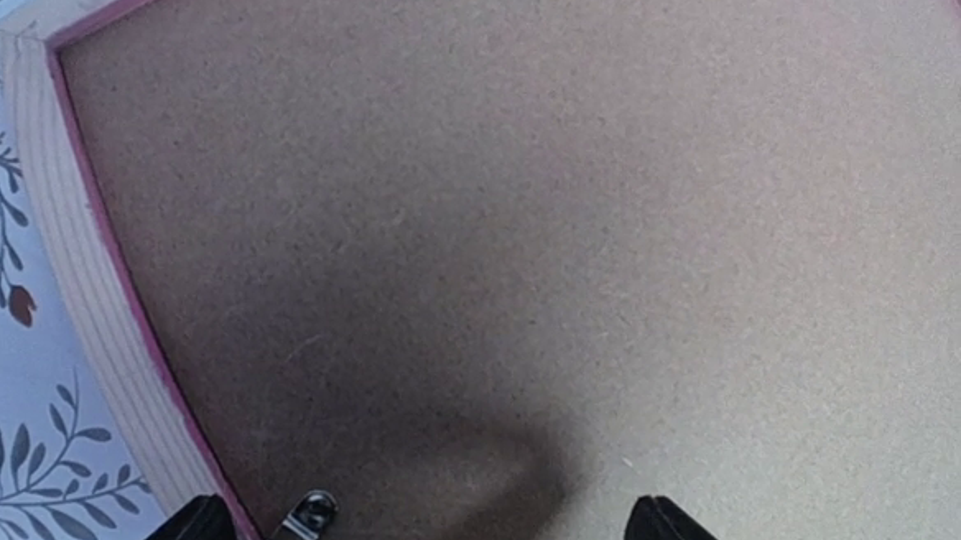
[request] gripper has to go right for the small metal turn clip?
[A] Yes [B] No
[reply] B
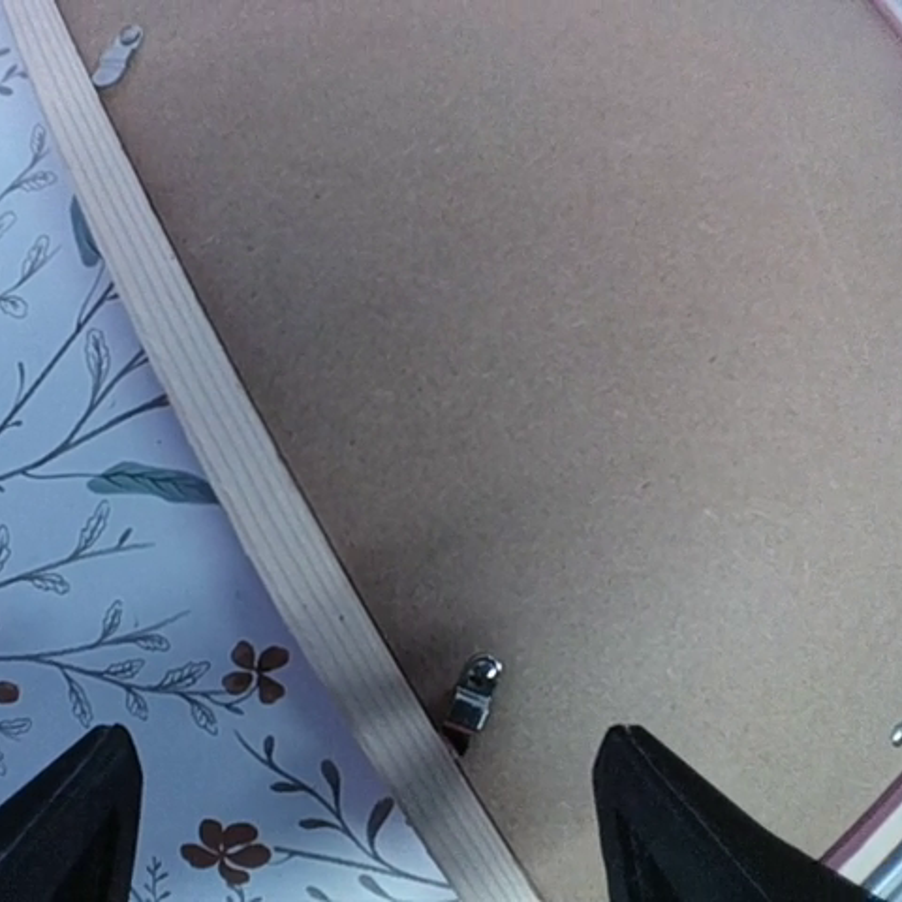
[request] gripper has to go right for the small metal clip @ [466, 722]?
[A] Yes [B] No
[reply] A
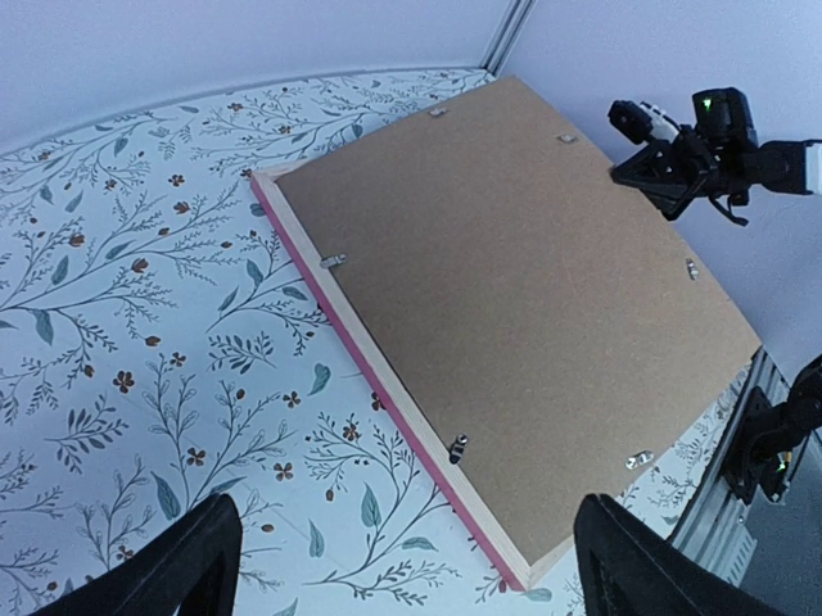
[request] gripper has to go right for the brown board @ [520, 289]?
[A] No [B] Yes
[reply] B
